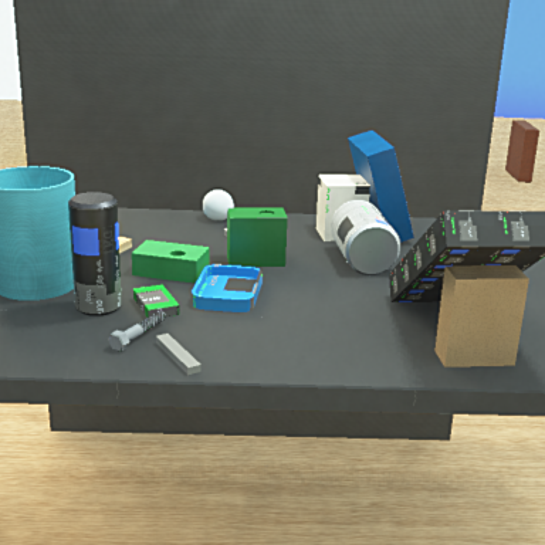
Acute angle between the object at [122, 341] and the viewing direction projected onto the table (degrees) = 29
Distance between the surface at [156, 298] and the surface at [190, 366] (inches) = 6.4
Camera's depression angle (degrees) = 22
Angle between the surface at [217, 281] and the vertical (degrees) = 89
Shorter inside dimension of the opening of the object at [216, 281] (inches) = 2.6
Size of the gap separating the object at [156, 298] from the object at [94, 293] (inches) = 0.7
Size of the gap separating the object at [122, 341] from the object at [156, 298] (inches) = 0.4
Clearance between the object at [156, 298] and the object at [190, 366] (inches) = 2.2
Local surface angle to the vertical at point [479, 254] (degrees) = 52
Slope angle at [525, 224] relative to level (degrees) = 52
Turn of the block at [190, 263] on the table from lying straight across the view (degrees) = 14
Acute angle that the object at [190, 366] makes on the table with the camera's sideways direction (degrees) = 58
